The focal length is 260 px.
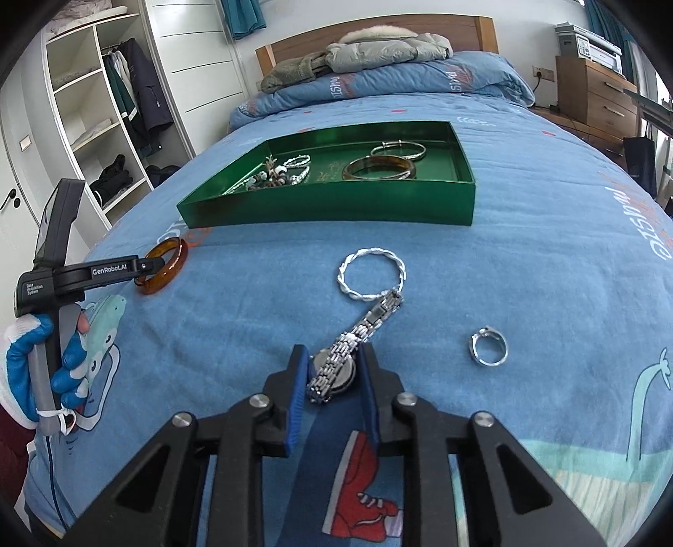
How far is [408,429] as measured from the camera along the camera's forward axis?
68 mm

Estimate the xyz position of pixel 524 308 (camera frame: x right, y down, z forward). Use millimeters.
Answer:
(104, 14, 112)

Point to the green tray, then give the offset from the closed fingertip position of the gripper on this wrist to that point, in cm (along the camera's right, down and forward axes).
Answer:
[328, 210], offset (-0.5, -9.4, 7.0)

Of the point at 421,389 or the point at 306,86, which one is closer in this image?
the point at 421,389

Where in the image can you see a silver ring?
(484, 333)

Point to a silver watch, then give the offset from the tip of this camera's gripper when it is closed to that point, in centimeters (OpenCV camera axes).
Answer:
(337, 370), offset (0.1, 0.2, -1.9)

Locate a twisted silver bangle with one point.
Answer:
(372, 254)

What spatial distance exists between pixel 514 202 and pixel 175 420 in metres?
0.266

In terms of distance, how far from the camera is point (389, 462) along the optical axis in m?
0.083

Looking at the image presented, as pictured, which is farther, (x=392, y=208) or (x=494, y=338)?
(x=392, y=208)

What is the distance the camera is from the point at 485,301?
0.122 meters

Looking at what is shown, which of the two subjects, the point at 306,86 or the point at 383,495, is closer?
the point at 383,495

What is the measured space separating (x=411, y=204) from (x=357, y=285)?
0.075m

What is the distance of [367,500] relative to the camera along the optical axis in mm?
74

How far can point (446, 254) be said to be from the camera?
151 millimetres

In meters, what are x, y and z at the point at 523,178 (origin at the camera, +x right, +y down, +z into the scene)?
(0.206, -0.114, 0.207)

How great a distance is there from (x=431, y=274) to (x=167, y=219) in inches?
15.18

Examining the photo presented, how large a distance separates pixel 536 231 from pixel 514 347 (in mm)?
107

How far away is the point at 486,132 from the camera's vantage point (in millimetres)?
347

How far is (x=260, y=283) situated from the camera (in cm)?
17.1

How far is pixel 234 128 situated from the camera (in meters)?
1.178
